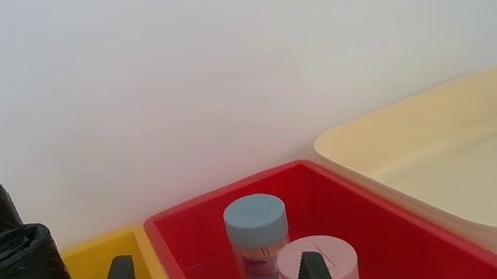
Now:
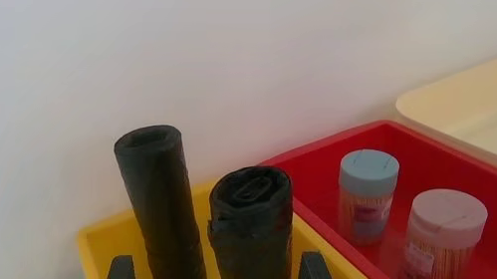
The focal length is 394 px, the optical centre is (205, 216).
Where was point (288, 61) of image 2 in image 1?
[178, 107]
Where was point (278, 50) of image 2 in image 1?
[163, 96]
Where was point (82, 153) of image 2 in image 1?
out of view
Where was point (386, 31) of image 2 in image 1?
[294, 68]
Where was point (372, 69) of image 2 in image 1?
[285, 108]
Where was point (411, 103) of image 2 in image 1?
[338, 140]
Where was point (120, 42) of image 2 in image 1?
out of view
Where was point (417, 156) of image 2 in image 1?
[331, 198]
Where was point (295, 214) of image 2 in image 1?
[162, 271]
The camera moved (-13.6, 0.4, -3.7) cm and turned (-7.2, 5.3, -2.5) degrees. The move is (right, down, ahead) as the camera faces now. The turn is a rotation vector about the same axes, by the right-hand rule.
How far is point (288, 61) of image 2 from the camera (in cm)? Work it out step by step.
Match in image 1: (178, 107)
Lens distortion: small
Without the rotation = (178, 107) rotated by (7.2, -5.3, 2.5) degrees = (145, 48)
Disparity in x = 145 - 288 = -143 px
Pixels from centre = 145 - 205 = -60 px
Depth = (focal length × move right - pixels from centre × move ahead) / disparity = (394 × (-13.6) - (-60) × (-3.7)) / (-143) = (-5358.4 - 222) / (-143) = -5580.4 / (-143) = 39.0 cm
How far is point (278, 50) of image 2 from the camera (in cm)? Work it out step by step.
Match in image 1: (163, 96)
Lens distortion: small
Without the rotation = (163, 96) rotated by (7.2, -5.3, 2.5) degrees = (129, 35)
Disparity in x = 129 - 278 = -149 px
Pixels from centre = 129 - 205 = -76 px
Depth = (focal length × move right - pixels from centre × move ahead) / disparity = (394 × (-13.6) - (-76) × (-3.7)) / (-149) = (-5358.4 - 281.2) / (-149) = -5639.6 / (-149) = 37.8 cm
